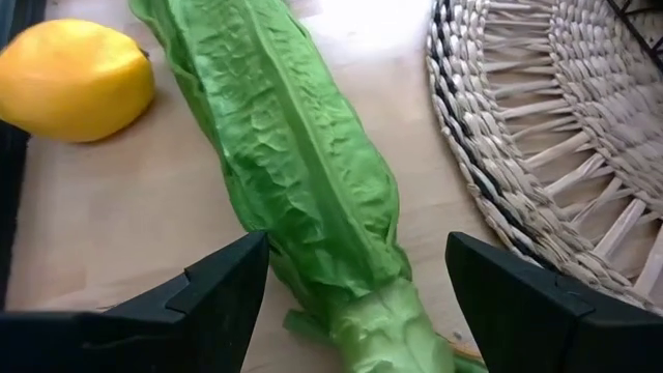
<question>Sweeping the lemon at pixel 71,77 farther from the leafy green lettuce at pixel 300,197: fingers go on which side of the lemon at pixel 71,77, right or left, in the camera view?</question>
<answer>right</answer>
<question>Would it be wrong to say the gripper is to the left of the lemon at pixel 71,77 in the wrist camera image?</question>
<answer>yes</answer>
